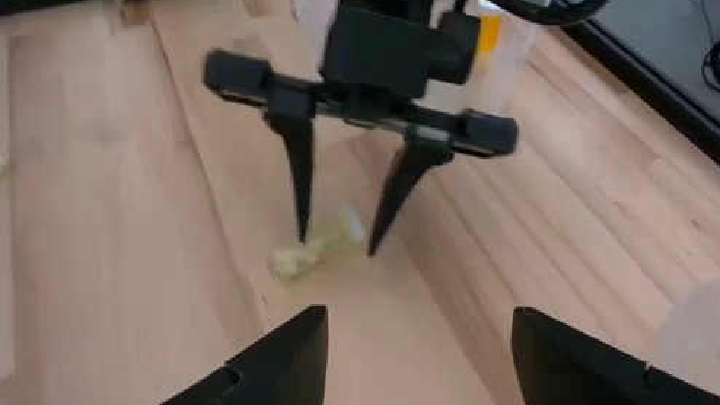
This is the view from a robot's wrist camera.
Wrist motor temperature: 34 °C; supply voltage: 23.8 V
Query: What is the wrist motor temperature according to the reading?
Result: The wrist motor temperature is 34 °C.
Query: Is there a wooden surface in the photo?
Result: Yes, there is a wooden surface in the photo.
Query: remaining gripper advance to the small pale bottle at (311, 249) (centimeters)?
Result: 21.1 cm
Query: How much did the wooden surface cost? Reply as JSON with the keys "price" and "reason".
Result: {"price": null, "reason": "The photo can't show what it cost."}
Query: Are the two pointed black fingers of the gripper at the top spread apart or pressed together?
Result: Spread apart
Query: Operator check: the small pale bottle at (311, 249) left or right of TCP?
Result: left
